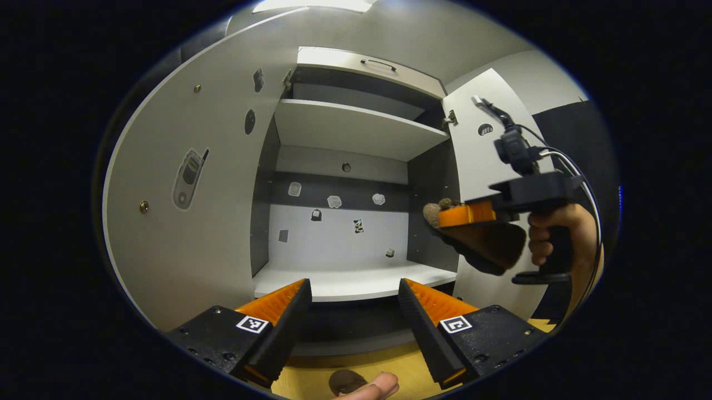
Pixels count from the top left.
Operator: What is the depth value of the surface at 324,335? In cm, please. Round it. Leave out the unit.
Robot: 33
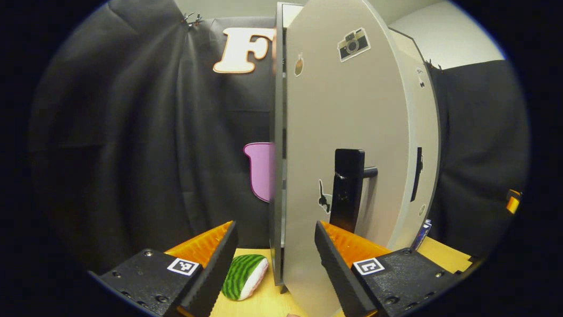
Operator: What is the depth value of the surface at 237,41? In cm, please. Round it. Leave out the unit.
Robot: 56
